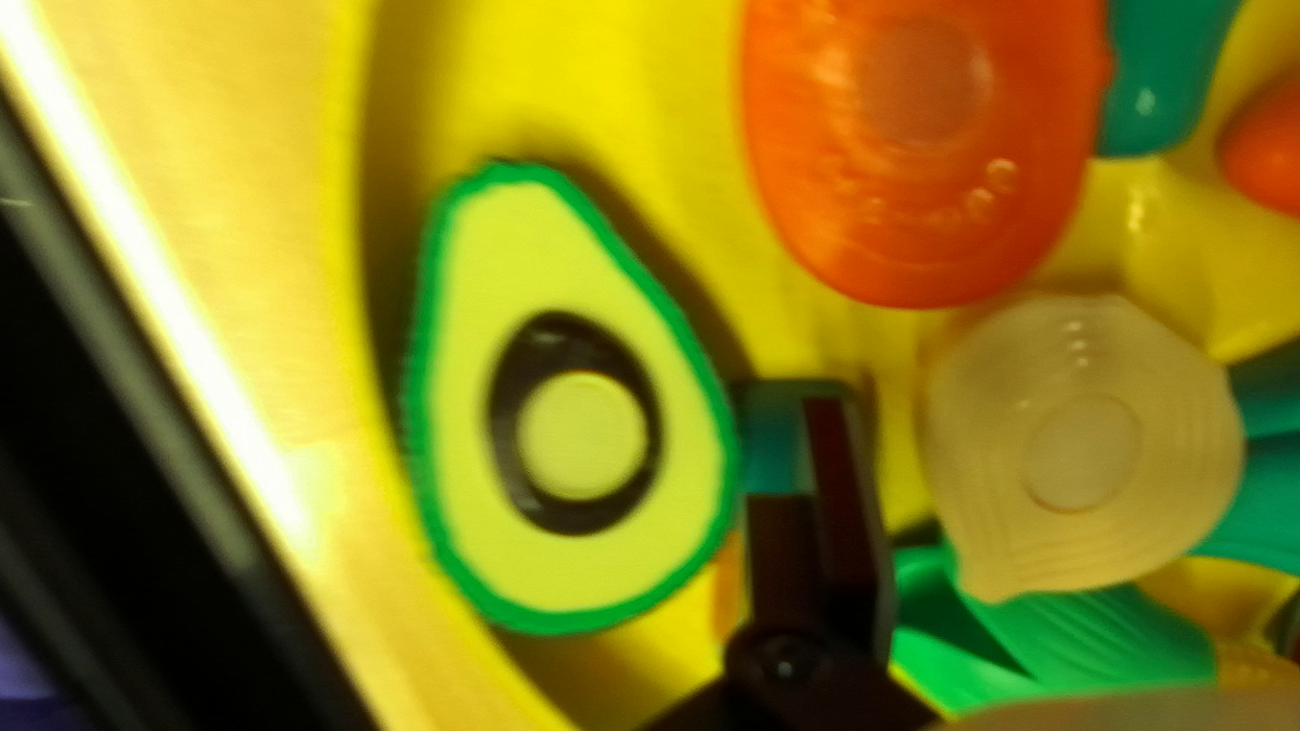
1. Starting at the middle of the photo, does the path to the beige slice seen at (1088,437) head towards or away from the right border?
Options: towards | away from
towards
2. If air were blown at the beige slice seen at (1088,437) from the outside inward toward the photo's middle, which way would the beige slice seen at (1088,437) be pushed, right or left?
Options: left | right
left
